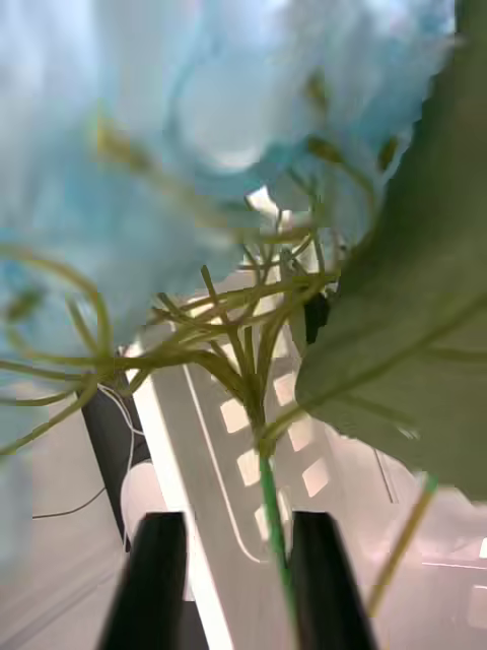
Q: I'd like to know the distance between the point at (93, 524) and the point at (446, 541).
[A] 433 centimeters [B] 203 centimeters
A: B
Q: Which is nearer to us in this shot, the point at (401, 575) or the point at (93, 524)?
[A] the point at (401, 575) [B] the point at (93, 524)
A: A
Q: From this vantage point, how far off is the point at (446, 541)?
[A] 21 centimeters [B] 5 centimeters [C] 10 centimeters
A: A
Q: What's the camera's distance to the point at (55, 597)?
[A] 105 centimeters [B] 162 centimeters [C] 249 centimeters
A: B
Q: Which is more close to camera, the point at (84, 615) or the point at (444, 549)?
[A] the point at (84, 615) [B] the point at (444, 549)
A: B
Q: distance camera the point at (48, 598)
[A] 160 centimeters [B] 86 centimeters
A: A
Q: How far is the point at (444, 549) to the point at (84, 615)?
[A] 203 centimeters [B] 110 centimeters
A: A
